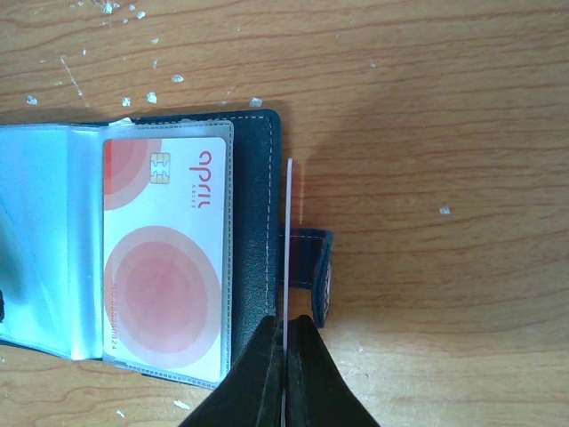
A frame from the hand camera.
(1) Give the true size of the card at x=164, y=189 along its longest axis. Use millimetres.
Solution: 87
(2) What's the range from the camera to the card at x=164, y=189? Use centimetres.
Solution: 12.4
